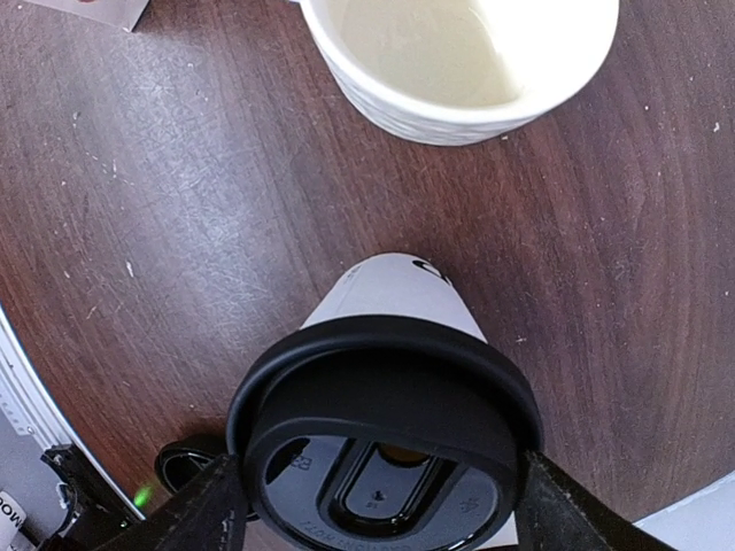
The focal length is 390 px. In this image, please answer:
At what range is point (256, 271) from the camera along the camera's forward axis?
0.657 ft

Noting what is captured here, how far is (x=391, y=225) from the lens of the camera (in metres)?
0.187

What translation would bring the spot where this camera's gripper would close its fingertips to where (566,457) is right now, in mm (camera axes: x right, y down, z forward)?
(133, 74, 136)

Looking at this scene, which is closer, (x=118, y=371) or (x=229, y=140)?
(x=229, y=140)

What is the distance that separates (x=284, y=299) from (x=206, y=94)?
116 millimetres

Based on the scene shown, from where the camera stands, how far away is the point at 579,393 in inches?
8.28

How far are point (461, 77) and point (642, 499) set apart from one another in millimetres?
359

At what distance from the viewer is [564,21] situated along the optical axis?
9.4cm

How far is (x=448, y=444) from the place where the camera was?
7.0cm

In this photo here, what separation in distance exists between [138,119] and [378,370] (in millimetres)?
194

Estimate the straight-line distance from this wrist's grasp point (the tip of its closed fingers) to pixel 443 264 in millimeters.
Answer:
120

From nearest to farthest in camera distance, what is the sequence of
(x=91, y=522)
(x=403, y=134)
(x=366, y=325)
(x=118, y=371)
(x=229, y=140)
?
(x=366, y=325)
(x=403, y=134)
(x=229, y=140)
(x=118, y=371)
(x=91, y=522)

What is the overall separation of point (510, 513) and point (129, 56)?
0.264 m

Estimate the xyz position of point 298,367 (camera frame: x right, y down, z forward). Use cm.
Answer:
(-1.7, 2.2, 8.6)

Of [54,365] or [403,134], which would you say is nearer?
[403,134]

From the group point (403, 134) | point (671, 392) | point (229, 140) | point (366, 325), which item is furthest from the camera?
point (671, 392)

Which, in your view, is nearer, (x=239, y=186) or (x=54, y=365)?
(x=239, y=186)

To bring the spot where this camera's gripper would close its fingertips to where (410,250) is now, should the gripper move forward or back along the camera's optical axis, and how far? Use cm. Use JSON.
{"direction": "forward", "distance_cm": 9.9}

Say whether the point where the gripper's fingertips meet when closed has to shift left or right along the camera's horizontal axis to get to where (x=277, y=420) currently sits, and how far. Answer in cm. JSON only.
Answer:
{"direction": "left", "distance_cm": 2.2}

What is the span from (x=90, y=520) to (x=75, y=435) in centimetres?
9.6

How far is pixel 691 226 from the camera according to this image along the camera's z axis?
17.1 centimetres

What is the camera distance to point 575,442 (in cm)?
22.4

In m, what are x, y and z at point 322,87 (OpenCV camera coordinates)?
(-0.024, -0.087, 0.168)

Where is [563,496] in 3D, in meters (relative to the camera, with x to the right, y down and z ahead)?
(0.040, 0.047, 0.066)

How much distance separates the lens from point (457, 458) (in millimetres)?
72

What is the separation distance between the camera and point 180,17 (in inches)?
6.22

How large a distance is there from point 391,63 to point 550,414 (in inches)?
8.60
